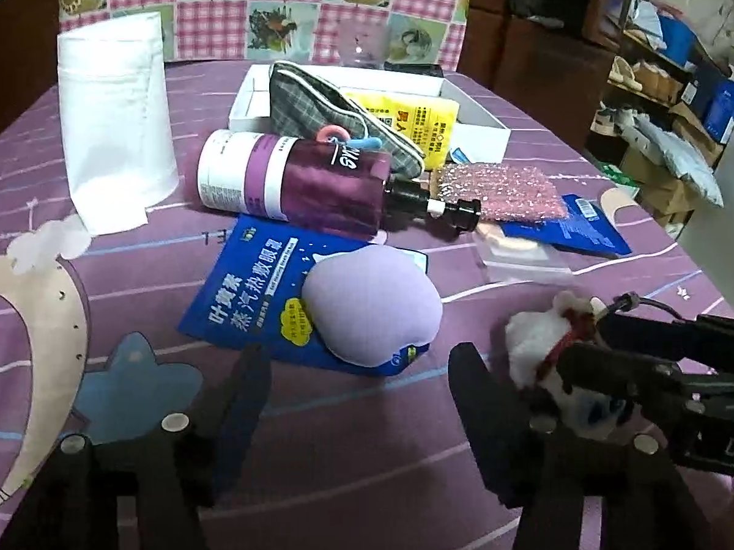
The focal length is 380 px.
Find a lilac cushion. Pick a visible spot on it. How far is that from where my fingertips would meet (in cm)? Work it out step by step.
Where the fingertips would meet: at (357, 350), depth ~ 13.1 cm
Lilac cushion: at (371, 310), depth ~ 17.2 cm
Forward = object depth - fingertip depth = 17.2 - 13.1 = 4.1 cm
Right of the fingertips ~ 0.7 cm
Down from the fingertips ~ -0.8 cm
Straight-line distance = sqrt(forward**2 + right**2 + down**2) = sqrt(4.1**2 + 0.7**2 + (-0.8)**2) = 4.2 cm
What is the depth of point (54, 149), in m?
0.31
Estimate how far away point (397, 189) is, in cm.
22.9
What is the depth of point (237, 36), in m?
0.55
